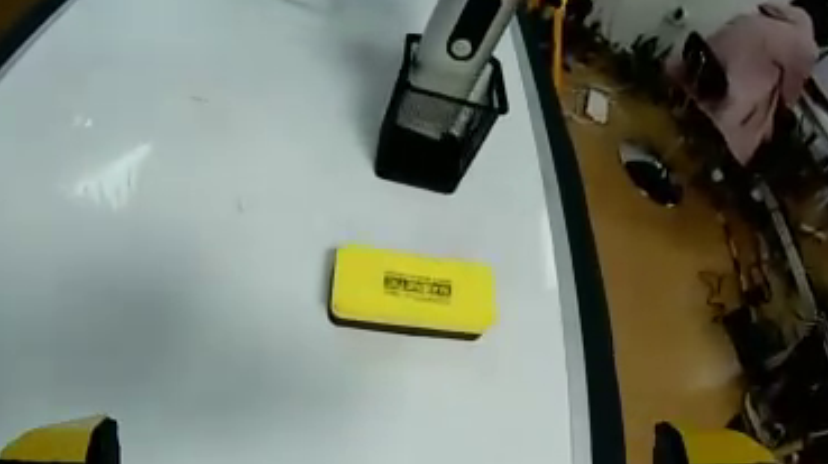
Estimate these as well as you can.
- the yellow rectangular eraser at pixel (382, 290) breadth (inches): 2.0
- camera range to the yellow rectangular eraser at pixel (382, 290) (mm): 298
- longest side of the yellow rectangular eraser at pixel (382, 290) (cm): 10.8
